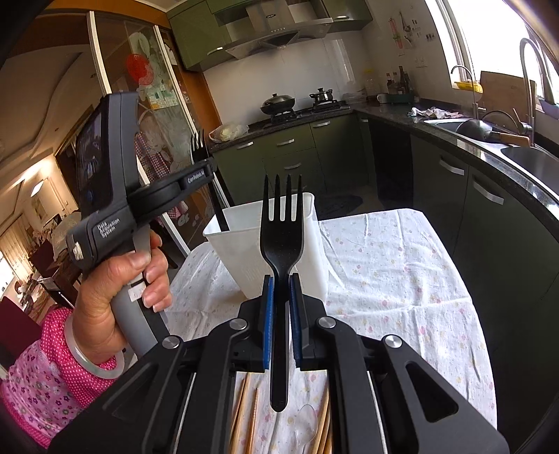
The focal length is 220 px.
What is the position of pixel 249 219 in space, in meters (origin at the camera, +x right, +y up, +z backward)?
(-0.039, 0.016, -0.305)

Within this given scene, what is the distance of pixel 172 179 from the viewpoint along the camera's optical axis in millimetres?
126

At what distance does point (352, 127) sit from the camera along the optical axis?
1532 mm

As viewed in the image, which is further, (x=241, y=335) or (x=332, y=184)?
(x=332, y=184)

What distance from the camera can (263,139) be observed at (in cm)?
165.0

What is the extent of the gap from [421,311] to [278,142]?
166.4cm

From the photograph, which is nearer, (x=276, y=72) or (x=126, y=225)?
(x=126, y=225)

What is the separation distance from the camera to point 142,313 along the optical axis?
13.0 cm

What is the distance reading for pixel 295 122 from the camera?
5.090 feet

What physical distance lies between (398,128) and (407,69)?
97.6cm

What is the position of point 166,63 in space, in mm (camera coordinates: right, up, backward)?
(-894, 1348, -1165)

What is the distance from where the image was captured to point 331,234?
17.26 inches

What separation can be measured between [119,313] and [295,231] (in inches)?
5.45

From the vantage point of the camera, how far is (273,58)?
5.384 feet

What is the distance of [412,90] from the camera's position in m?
1.176

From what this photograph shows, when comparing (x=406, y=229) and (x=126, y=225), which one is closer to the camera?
(x=126, y=225)

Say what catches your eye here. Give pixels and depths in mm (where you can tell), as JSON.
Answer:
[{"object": "white flowered cloth", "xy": [384, 279], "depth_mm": 304}, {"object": "bin", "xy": [241, 241], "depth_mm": 258}, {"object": "clear spoon", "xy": [307, 423]}, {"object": "pink sleeve", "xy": [38, 377]}]

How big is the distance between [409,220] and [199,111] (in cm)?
195.5
